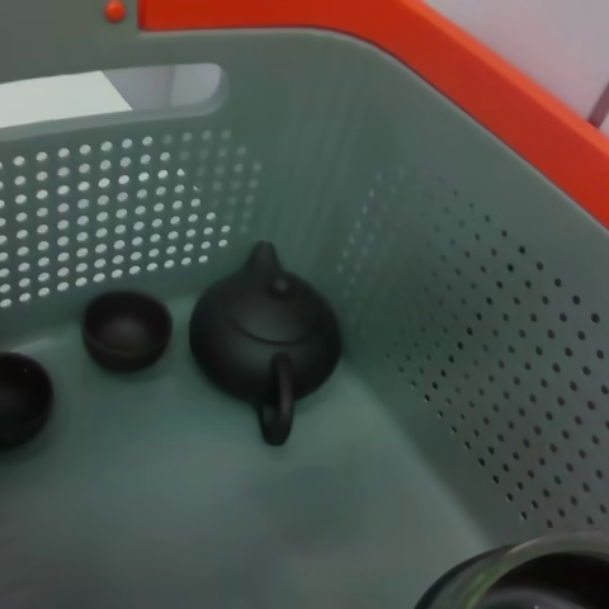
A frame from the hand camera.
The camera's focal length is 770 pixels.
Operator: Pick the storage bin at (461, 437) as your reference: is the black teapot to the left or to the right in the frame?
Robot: left
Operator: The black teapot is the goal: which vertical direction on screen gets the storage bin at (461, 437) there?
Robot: up
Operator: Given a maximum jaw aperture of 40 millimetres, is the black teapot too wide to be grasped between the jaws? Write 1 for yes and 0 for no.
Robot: 1
